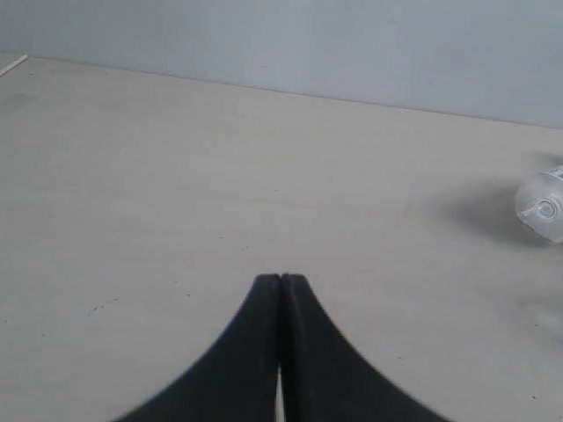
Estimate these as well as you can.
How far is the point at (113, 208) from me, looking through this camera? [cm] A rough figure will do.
approx. 41 cm
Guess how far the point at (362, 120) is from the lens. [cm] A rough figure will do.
approx. 63 cm
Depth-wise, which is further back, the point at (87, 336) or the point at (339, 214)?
the point at (339, 214)
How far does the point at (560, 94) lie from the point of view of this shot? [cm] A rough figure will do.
approx. 66 cm
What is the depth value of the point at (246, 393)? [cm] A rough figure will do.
approx. 6 cm
